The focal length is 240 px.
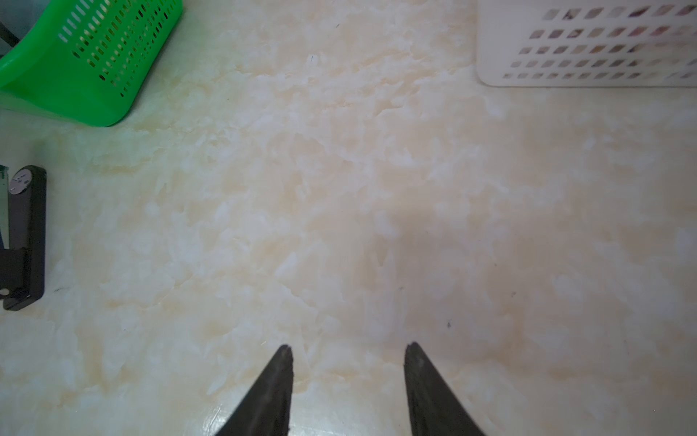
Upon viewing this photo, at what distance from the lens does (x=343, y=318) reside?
0.184 meters

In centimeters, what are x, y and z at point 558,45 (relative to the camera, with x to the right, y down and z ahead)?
(13.9, -10.7, 15.9)

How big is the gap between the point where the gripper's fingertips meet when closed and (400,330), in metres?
0.094

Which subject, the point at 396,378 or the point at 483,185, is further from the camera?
the point at 483,185

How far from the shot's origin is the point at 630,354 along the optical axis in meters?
0.151

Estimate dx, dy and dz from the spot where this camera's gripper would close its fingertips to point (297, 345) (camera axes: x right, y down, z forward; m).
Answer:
(-0.036, 0.039, 0.089)

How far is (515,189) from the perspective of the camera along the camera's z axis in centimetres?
19.0

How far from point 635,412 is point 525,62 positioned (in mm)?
220

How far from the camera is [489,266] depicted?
0.178m

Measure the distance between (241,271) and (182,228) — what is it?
76 millimetres

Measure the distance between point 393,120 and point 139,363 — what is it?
11.44 inches

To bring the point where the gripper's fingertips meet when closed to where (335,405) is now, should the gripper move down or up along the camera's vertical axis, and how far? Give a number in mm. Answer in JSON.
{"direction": "down", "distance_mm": 70}

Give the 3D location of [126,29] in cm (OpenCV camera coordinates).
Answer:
(-22.5, -18.1, 24.8)

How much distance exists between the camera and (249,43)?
11.23 inches

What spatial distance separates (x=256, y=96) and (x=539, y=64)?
9.92 inches

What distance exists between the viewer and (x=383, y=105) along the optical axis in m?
0.231

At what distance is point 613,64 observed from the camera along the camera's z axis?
0.171 m

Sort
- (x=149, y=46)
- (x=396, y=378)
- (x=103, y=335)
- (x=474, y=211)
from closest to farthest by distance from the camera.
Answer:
(x=396, y=378)
(x=474, y=211)
(x=103, y=335)
(x=149, y=46)

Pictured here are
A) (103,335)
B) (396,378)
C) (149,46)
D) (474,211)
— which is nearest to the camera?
(396,378)

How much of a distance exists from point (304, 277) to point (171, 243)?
0.134m

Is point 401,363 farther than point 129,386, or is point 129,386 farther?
point 129,386

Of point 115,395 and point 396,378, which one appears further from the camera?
point 115,395

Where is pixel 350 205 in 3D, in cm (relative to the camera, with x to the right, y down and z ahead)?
(0.3, -1.1, 20.8)

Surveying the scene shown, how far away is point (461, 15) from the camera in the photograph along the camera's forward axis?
246 millimetres

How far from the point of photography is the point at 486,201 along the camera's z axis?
19.1 centimetres

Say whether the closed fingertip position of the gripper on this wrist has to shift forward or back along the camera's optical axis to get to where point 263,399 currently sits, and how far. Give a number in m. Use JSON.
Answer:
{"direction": "back", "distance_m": 0.028}

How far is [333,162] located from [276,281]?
0.358 feet
